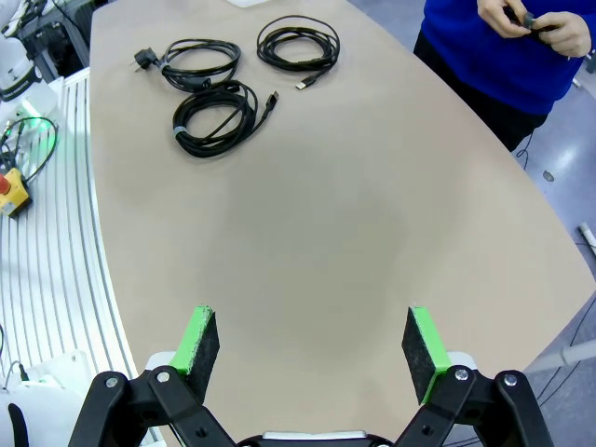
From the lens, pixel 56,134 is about 66.6 centimetres away.
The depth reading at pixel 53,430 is 30.9 centimetres.
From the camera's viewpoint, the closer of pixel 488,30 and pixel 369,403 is pixel 369,403.
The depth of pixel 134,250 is 38.1 centimetres.
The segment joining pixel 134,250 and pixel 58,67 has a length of 226.7 centimetres.
